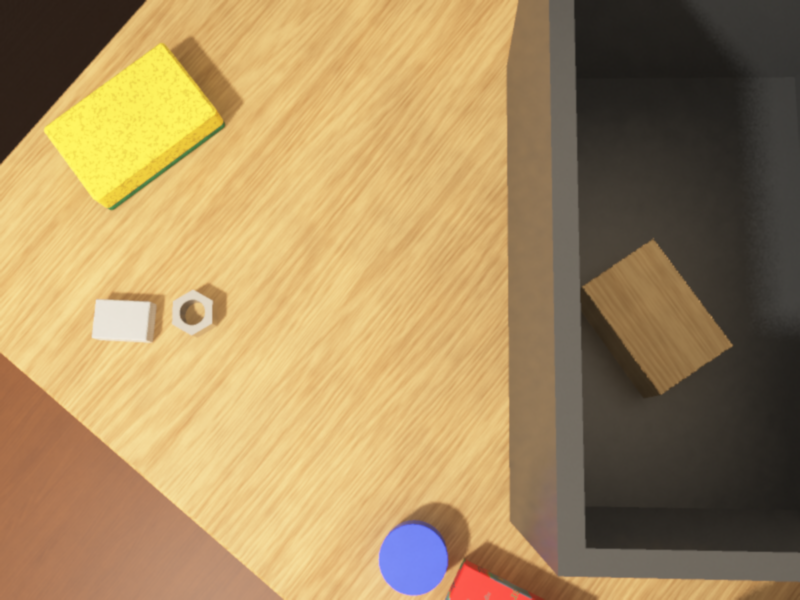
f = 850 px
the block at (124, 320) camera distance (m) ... 0.548
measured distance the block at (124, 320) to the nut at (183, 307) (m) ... 0.038
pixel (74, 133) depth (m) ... 0.555
